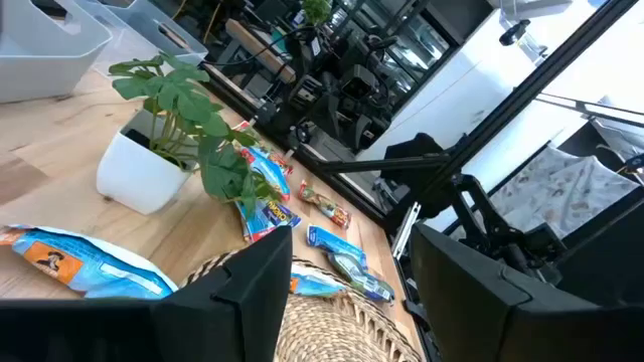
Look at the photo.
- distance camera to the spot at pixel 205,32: 328 centimetres
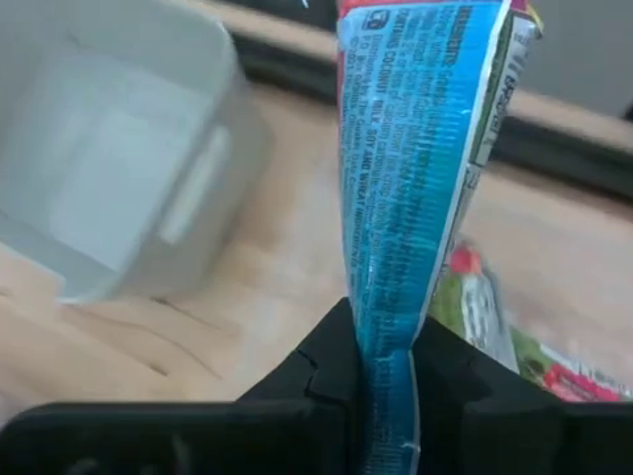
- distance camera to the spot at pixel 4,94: 29 centimetres
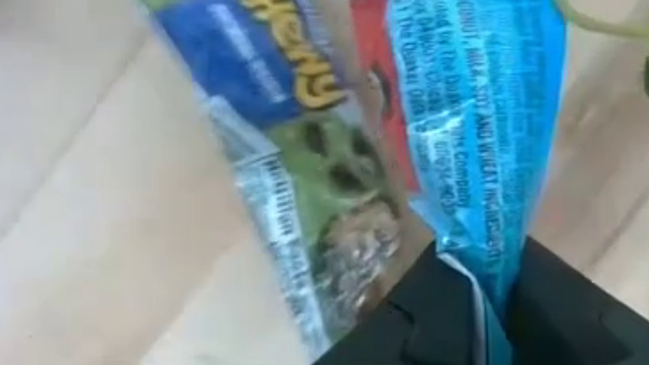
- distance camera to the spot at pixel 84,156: 15 centimetres
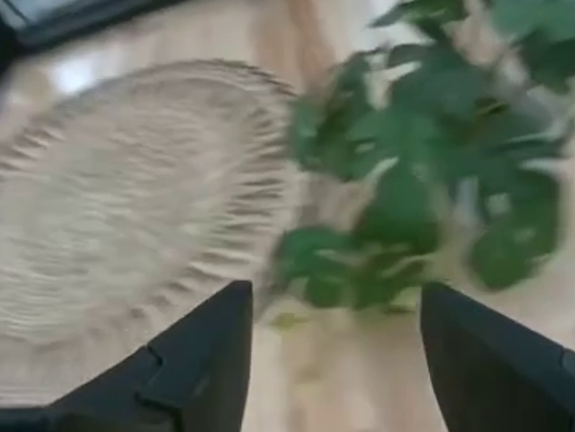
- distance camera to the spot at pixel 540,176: 25 centimetres
